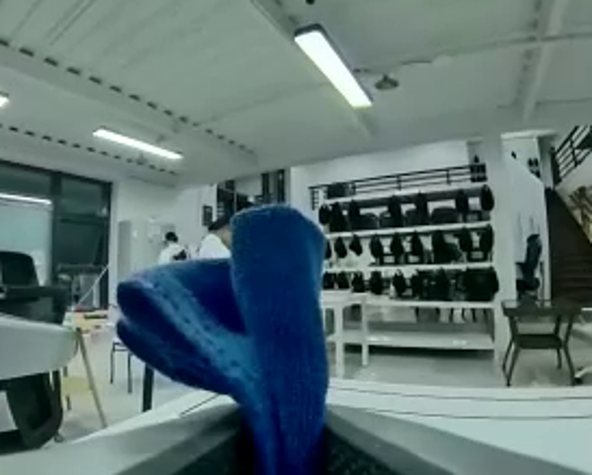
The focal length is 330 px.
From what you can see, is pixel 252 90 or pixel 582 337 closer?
pixel 582 337

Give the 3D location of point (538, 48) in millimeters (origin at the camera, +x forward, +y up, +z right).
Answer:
(2151, 1584, 2024)

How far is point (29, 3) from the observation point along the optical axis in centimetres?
159.2

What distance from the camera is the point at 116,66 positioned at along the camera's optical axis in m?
2.524

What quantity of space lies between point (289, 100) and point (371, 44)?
3.860 ft

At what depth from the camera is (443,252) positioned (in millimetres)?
3262

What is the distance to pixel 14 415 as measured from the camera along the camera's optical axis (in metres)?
0.812

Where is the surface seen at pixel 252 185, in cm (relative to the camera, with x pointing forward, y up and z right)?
(591.5, 95.8, -79.3)

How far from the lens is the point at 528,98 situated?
2.829 m

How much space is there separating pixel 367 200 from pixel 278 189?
274.9 centimetres

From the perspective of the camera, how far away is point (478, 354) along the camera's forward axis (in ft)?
10.439

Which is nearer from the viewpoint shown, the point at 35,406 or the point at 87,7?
the point at 35,406

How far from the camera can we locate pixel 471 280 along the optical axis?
3112 millimetres

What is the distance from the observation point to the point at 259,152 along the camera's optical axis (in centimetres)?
490.7

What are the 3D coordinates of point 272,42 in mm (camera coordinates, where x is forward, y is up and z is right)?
(2459, 1605, -191)

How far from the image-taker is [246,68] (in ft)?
9.174

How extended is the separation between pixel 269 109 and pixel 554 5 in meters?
2.859

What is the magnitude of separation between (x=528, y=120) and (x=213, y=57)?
3.461 meters

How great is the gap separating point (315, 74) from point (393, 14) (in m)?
0.867

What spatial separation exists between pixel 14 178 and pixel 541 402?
5426 mm

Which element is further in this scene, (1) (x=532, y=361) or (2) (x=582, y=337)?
(1) (x=532, y=361)

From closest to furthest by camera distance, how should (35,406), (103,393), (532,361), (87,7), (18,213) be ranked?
(35,406) → (87,7) → (103,393) → (532,361) → (18,213)

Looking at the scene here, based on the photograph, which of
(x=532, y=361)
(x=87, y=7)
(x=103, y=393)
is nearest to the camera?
(x=87, y=7)
